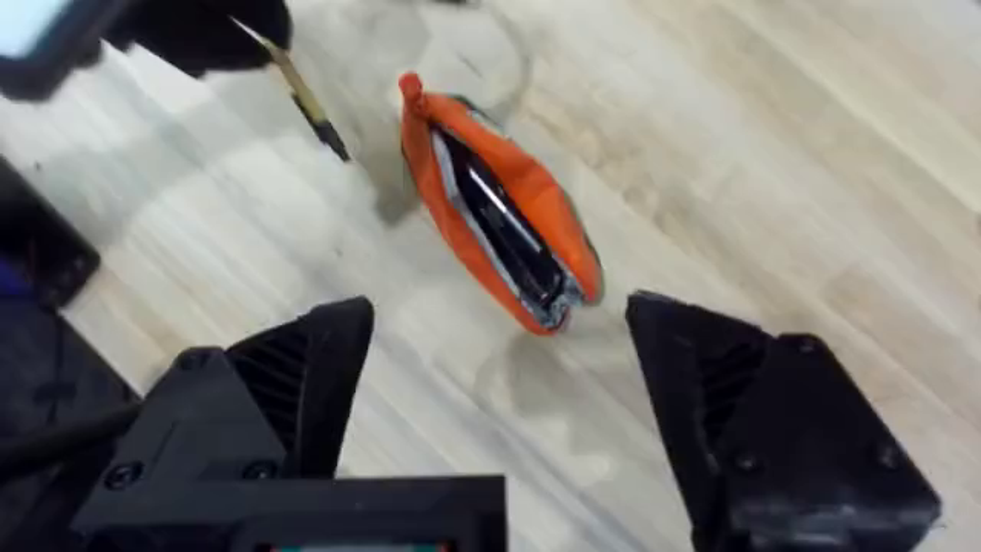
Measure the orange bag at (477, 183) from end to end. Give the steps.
Physical size ≈ 23.0 cm
Endpoints: (400, 86), (574, 304)
Size in pixels = √((574 - 400)² + (304 - 86)²) = 279 px
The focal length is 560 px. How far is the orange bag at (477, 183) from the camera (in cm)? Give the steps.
Depth = focal length · physical size / size in pixels = 560 · 23.0 / 279 = 46.2 cm
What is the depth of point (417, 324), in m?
0.522
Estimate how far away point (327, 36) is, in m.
0.536
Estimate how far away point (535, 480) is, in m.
0.505
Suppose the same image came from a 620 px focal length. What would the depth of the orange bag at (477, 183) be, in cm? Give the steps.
Depth = focal length · physical size / size in pixels = 620 · 23.0 / 279 = 51.1 cm
